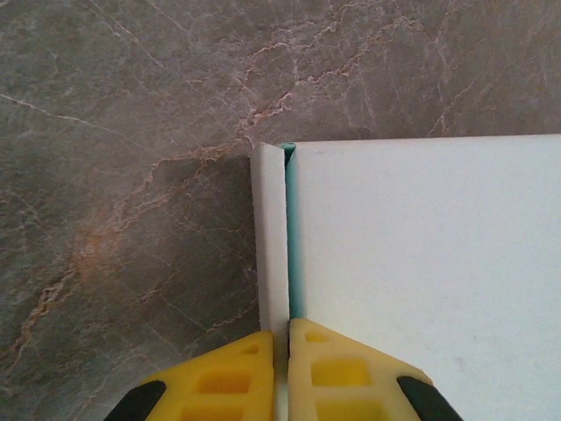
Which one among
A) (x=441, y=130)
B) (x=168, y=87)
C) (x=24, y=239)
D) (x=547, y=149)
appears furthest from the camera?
(x=441, y=130)

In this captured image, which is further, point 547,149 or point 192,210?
point 547,149

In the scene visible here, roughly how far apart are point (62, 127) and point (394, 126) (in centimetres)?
14.7

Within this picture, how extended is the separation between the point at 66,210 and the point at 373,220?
3.53 inches

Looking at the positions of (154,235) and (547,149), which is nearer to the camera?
(154,235)

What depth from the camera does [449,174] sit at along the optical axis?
0.123 metres

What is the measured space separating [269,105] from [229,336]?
0.086 m

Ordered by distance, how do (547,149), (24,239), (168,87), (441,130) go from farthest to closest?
(441,130)
(547,149)
(168,87)
(24,239)

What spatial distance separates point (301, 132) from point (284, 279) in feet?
0.228

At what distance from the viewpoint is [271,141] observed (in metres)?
0.131

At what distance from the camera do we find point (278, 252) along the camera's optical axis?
0.301 feet

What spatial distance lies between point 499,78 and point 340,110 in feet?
0.584

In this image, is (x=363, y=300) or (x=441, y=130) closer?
(x=363, y=300)

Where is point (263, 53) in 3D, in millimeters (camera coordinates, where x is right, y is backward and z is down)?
(-5, -127, -58)

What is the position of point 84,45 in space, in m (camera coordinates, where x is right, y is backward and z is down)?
(-0.052, -0.092, -0.045)

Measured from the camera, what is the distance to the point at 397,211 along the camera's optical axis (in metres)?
0.114

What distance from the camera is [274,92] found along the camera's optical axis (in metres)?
0.131

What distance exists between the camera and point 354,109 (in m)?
0.158

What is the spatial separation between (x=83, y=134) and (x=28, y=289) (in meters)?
0.043

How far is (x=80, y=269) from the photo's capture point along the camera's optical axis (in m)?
0.094

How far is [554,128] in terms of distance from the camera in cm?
33.4

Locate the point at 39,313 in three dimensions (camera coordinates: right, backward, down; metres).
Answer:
(-0.061, -0.089, 0.027)

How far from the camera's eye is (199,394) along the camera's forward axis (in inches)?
2.45
